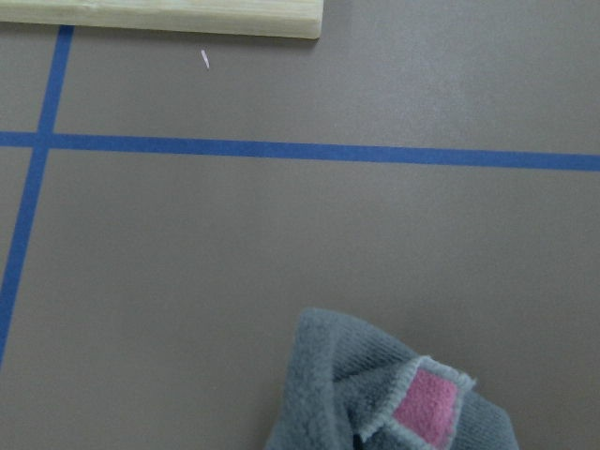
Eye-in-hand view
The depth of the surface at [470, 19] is 27.5 cm.
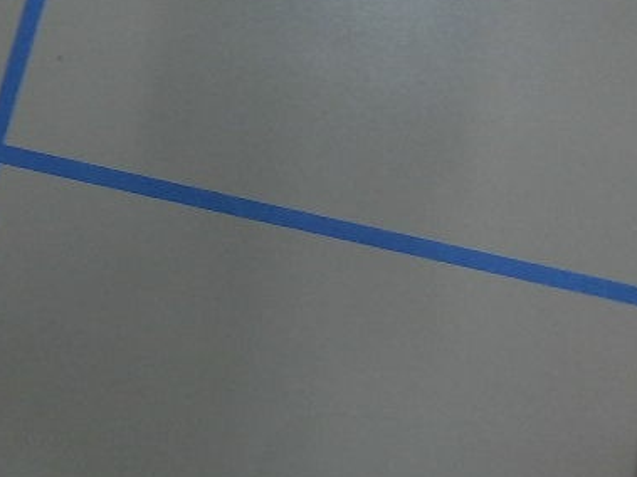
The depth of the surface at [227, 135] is 41.2 cm.
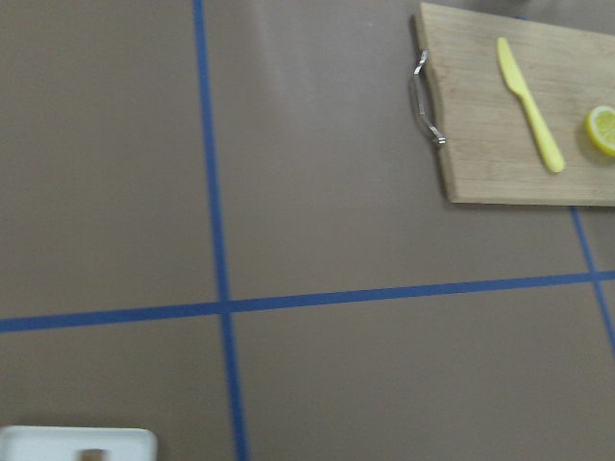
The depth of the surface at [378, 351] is 40.5 cm.
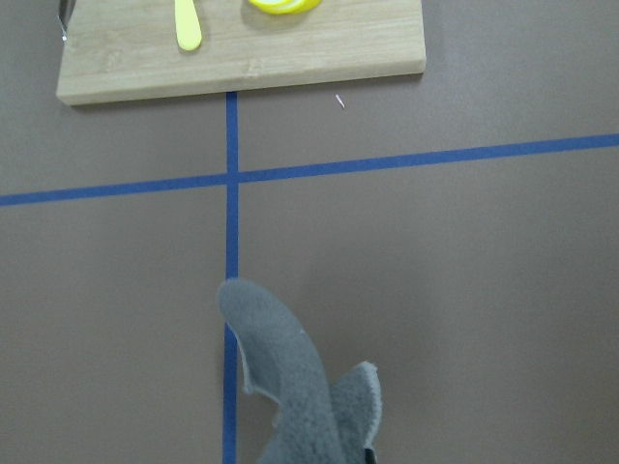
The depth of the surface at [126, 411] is 33.9 cm.
